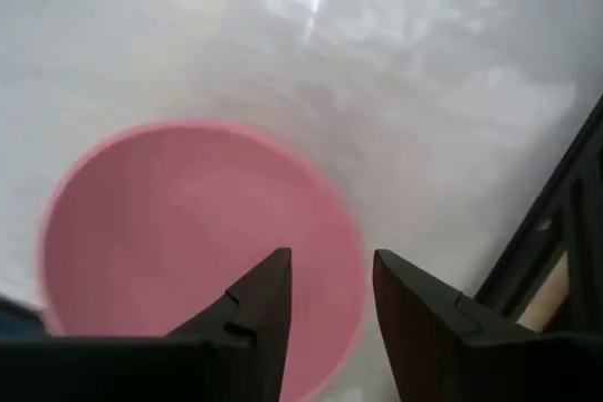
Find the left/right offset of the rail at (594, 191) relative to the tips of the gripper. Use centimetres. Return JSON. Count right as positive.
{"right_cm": 16.3}
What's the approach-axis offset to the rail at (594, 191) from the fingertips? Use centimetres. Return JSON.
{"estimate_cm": 10.0}
